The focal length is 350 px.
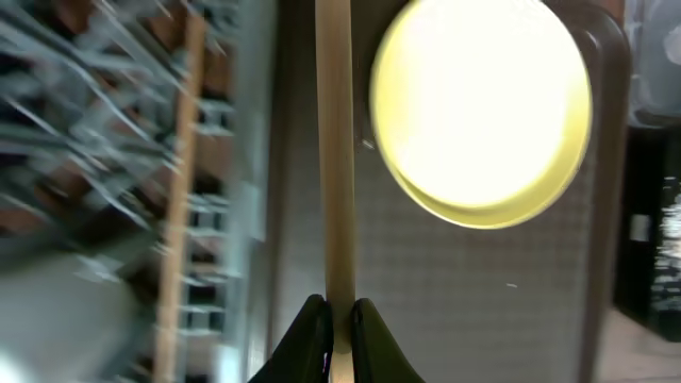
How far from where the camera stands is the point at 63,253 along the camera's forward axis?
0.648 ft

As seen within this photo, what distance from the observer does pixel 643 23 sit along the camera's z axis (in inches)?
12.06

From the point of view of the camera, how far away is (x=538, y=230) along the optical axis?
0.299 meters

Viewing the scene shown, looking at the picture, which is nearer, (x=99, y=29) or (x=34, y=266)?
(x=34, y=266)

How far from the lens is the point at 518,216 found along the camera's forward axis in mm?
276

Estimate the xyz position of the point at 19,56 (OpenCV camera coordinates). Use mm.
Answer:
(-188, -79, 199)

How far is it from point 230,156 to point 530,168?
241 millimetres

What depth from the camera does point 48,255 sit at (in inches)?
7.41

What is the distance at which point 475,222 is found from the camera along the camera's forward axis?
0.890 feet

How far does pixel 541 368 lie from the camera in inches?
12.09

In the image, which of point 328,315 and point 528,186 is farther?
point 528,186

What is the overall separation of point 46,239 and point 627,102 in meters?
0.451

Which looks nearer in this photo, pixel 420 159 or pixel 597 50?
pixel 420 159

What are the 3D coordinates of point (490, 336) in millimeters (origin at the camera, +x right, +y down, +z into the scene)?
(126, 124, 294)

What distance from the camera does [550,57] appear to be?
0.279 m

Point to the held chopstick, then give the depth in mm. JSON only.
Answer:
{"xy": [337, 160], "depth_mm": 75}

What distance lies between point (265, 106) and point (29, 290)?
16.2 centimetres

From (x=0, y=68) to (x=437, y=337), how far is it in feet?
1.132
